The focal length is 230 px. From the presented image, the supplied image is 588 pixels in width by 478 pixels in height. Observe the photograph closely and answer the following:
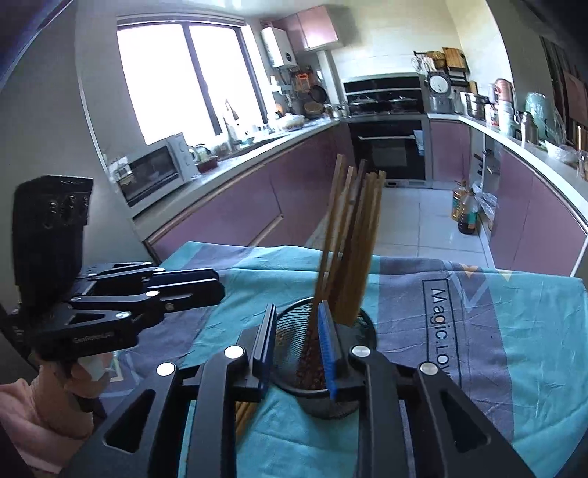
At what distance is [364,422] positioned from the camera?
0.05 metres

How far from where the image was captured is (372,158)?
2.09m

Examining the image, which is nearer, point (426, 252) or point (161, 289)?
point (161, 289)

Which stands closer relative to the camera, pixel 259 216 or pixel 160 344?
pixel 160 344

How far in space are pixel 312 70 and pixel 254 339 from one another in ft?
9.84

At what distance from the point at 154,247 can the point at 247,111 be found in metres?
1.82

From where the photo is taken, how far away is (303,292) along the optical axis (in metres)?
0.32

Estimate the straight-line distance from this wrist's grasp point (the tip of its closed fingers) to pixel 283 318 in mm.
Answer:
62

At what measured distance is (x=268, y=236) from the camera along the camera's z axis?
1.19 m

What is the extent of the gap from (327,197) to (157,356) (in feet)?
6.05

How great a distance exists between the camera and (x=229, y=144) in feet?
4.76

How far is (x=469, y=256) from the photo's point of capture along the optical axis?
3.806 feet

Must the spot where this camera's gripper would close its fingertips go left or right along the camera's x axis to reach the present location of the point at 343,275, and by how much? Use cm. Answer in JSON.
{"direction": "right", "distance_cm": 3.4}

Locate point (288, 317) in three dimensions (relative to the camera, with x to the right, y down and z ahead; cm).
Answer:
(-0.6, 5.4, 18.8)

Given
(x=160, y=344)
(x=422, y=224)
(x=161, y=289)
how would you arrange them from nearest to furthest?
(x=161, y=289) → (x=160, y=344) → (x=422, y=224)

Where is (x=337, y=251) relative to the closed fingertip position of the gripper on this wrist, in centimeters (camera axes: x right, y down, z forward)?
(2.9, -3.9, 3.1)

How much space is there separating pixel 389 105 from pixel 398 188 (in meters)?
0.89

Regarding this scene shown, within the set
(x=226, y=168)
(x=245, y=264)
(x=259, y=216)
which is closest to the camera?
(x=245, y=264)

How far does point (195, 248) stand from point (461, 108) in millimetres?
2541

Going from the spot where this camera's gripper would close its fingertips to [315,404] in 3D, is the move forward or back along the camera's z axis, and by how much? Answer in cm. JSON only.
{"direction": "forward", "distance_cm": 3.7}

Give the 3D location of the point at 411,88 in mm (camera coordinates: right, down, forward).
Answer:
(1214, -1744, 1645)

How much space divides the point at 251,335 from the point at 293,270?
10.47 inches

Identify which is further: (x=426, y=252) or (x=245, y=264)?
(x=426, y=252)

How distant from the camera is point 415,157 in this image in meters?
1.85

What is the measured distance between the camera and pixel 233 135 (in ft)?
4.84

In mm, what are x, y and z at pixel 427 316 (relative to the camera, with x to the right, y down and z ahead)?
(157, 74, 229)

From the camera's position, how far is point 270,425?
0.586ft
